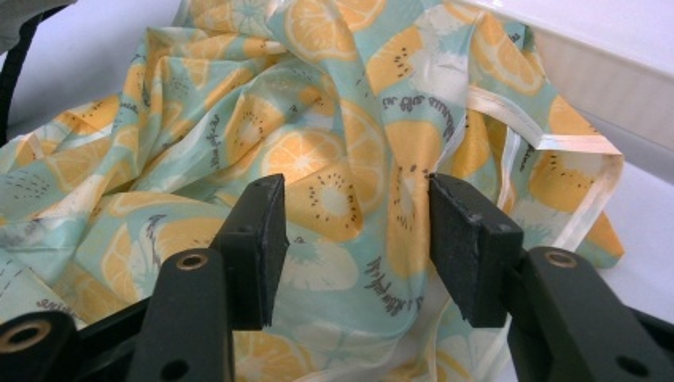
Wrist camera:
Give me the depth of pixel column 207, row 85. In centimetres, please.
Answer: 22.4 cm
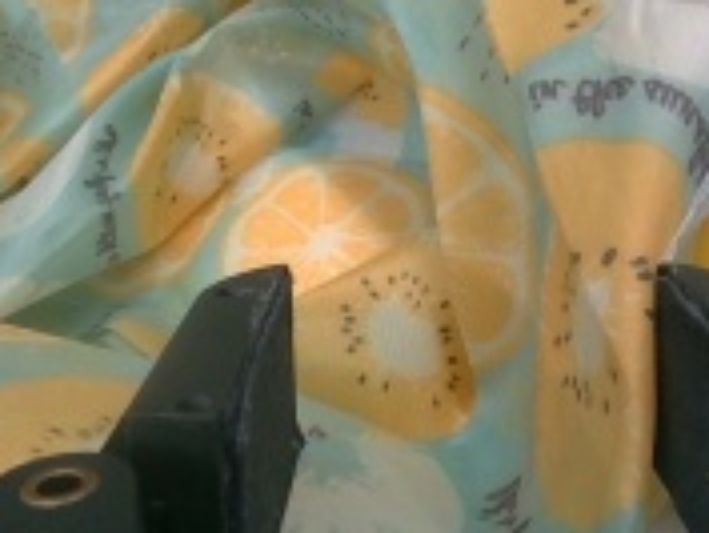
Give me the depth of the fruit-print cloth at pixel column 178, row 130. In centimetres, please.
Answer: 20.0 cm
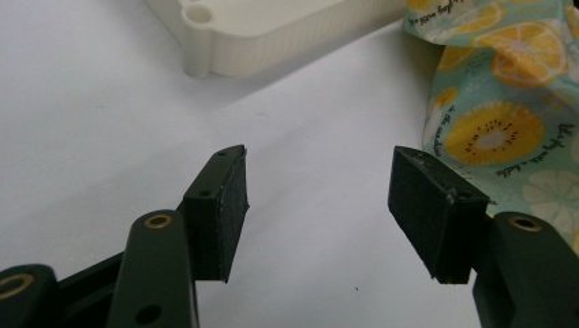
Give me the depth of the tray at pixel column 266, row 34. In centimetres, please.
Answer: 16.2 cm
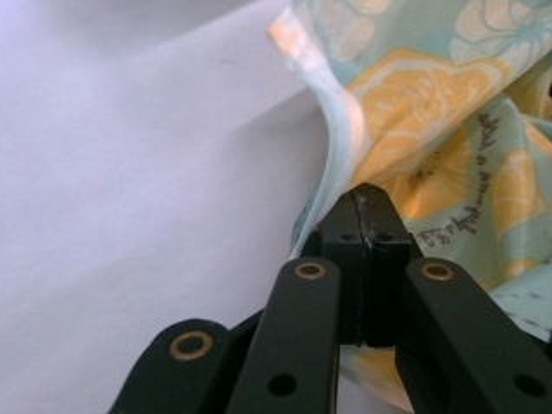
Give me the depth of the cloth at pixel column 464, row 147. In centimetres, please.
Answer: 11.9 cm
